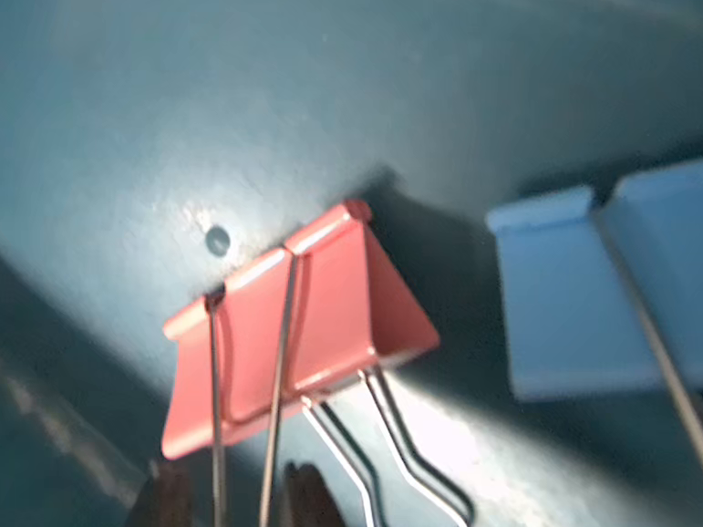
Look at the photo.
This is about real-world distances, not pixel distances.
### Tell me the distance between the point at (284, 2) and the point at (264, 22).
0.5 centimeters

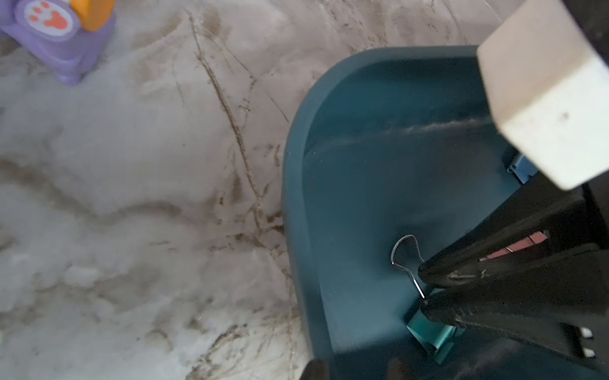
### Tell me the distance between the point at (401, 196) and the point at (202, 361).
12.1 centimeters

